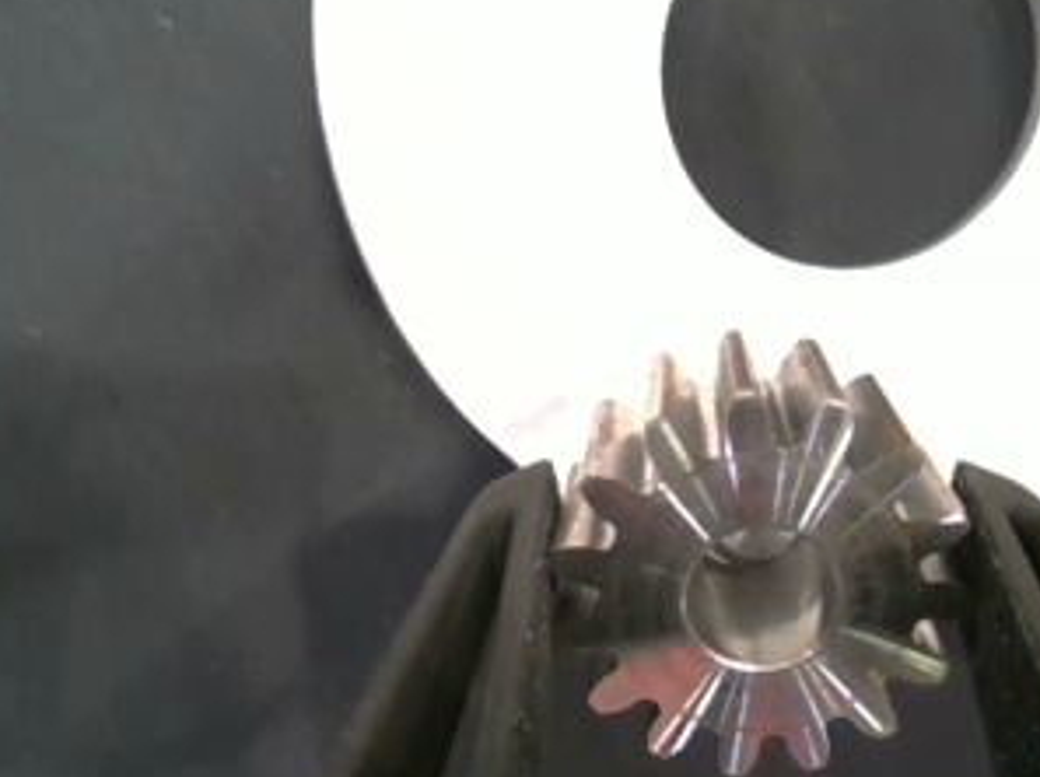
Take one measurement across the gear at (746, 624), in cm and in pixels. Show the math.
Real size ≈ 4.4 cm
Endpoints: (726, 770), (785, 361)
Apparent size = sqrt((785 - 726)^2 + (770 - 361)^2) = 413 px
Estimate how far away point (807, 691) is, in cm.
11.4
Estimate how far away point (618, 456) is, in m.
0.115
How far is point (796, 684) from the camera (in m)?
0.114
